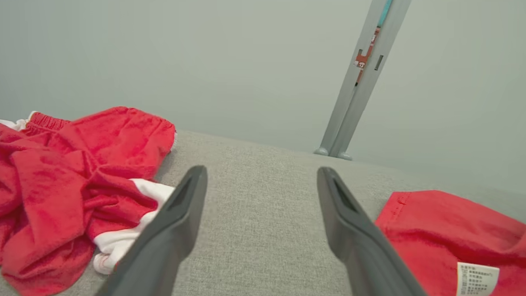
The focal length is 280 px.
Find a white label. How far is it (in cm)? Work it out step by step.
Pixel: (476, 275)
Edges: (457, 282), (495, 285)
Apparent span = sqrt((495 - 457)^2 + (285 - 282)^2) = 38 px
Real span ≈ 2.7 cm
Distance = focal length * real span / apparent span = 280 * 2.7 / 38 = 19.9 cm
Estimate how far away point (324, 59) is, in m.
0.63
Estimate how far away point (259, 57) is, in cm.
63.3
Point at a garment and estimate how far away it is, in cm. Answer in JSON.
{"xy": [57, 194], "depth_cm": 20.0}
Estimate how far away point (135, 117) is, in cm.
31.5
